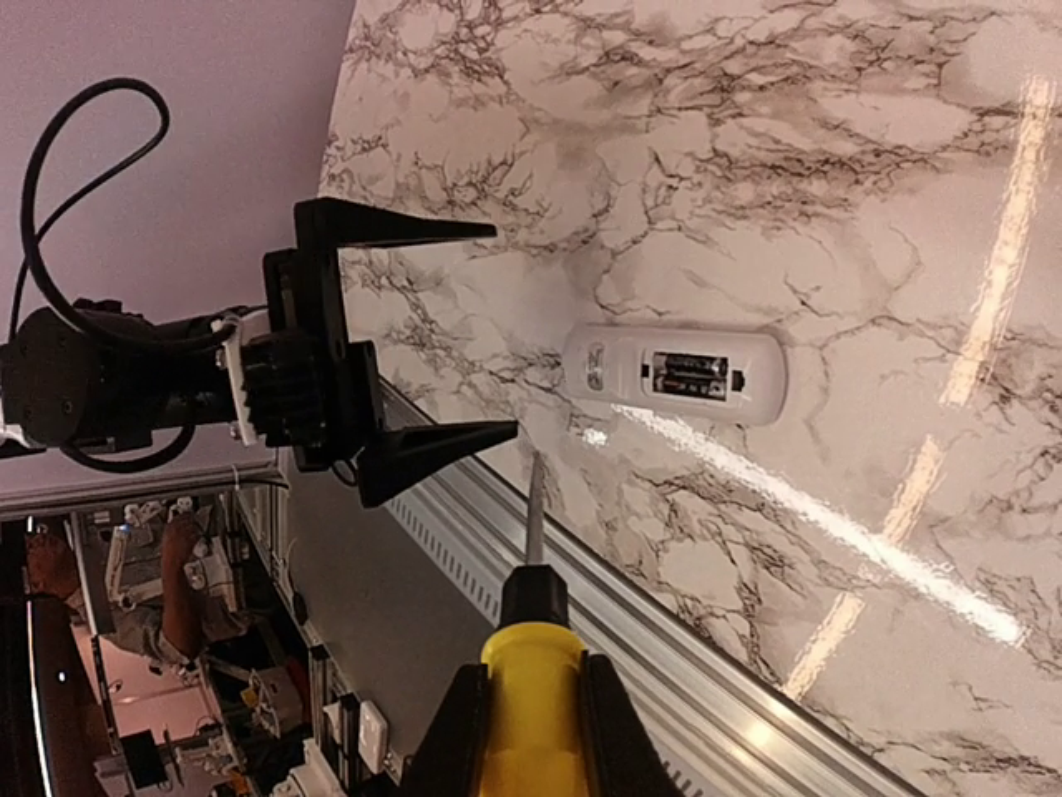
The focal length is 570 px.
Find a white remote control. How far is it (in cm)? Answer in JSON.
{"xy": [684, 372], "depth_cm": 28.8}
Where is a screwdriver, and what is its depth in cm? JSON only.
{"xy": [533, 656], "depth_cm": 8.7}
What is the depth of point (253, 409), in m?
0.231
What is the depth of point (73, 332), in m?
0.177
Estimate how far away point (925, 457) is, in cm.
21.0
